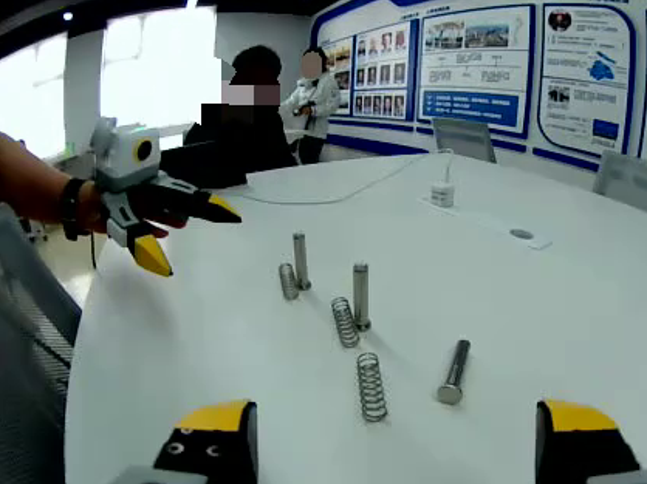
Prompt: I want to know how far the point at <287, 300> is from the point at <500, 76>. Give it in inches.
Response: 96.2

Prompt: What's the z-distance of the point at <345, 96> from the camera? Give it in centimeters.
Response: 387.1

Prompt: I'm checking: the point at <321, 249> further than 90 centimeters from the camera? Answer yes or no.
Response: no

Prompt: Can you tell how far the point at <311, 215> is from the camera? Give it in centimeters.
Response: 53.5

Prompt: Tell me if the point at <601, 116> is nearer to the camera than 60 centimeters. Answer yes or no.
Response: no

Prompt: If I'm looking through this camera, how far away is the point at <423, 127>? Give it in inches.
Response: 110.7

